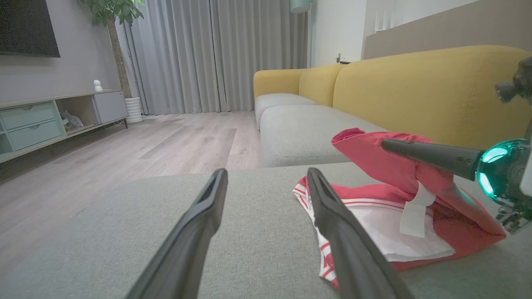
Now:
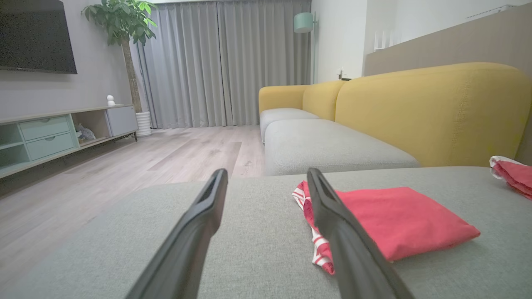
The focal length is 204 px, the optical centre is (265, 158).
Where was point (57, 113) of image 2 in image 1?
[40, 100]
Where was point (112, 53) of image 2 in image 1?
[97, 35]
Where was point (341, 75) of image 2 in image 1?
[339, 59]
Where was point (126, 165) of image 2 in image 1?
[116, 153]
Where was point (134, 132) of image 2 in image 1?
[123, 118]
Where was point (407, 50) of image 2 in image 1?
[410, 32]
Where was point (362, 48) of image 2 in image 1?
[362, 29]
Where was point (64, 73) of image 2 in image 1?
[46, 56]
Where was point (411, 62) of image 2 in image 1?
[413, 44]
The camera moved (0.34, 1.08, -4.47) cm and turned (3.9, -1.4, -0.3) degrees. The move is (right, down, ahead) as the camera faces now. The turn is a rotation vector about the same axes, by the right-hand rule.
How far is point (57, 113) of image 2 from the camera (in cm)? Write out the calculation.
Match in image 1: (40, 100)
Lens distortion: too large to triangulate
Depth ≈ 158.1 cm
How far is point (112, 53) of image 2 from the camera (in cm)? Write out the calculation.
Match in image 1: (97, 35)
Lens distortion: too large to triangulate
Depth ≈ 273.9 cm
